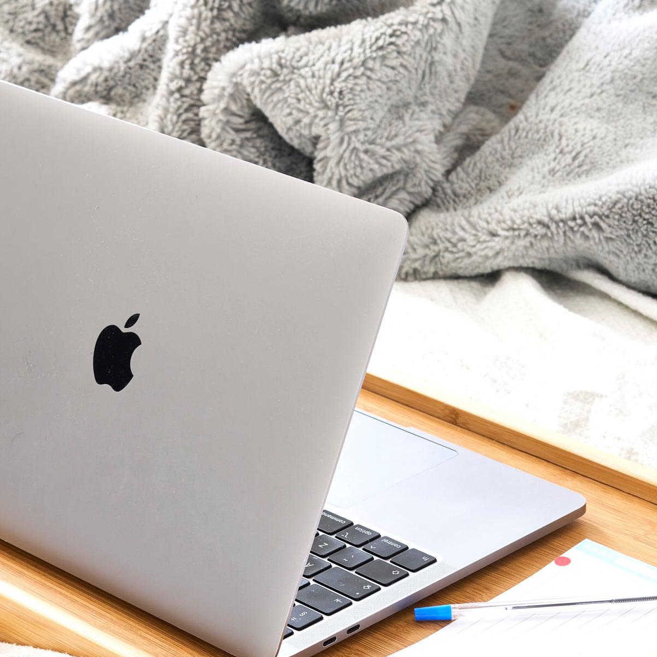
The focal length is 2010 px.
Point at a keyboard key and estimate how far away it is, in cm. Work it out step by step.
Pixel: (346, 583)
Endpoints: (318, 575), (379, 590)
Size in pixels = sqrt((379 - 318)^2 + (590 - 575)^2) = 63 px
True size: about 2.9 cm
Depth = focal length * true size / size in pixels = 2010 * 2.9 / 63 = 92.5 cm
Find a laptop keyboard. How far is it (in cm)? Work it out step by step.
Pixel: (349, 569)
Endpoints: (284, 630), (399, 541)
Size in pixels = sqrt((399 - 284)^2 + (630 - 541)^2) = 145 px
True size: about 7.0 cm
Depth = focal length * true size / size in pixels = 2010 * 7.0 / 145 = 97.0 cm
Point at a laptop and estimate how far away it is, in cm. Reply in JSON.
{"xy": [186, 390], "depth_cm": 89.2}
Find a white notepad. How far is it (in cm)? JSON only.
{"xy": [563, 639], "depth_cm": 92.9}
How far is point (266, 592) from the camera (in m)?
0.872
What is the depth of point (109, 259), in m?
0.919
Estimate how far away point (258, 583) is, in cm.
87.4
